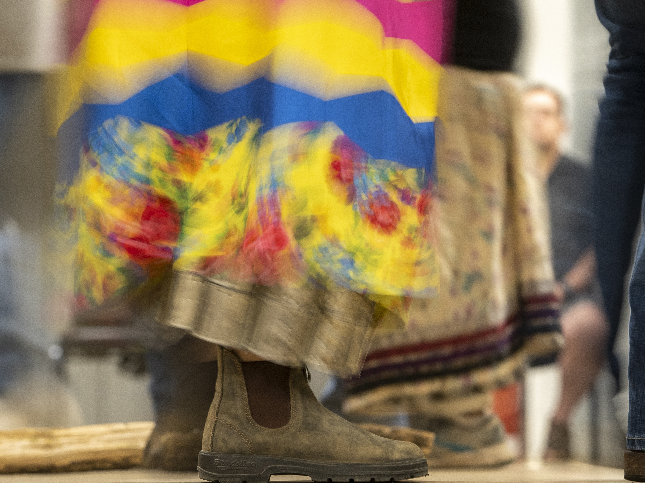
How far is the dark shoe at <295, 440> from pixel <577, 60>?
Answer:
1.52 m
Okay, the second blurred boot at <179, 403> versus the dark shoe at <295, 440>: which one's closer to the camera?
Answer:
The dark shoe
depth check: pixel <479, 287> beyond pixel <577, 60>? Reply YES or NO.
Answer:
NO
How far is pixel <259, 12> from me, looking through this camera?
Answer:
1.21 m
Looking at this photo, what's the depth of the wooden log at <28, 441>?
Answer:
1.55 m
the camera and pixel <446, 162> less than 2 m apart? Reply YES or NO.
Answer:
YES
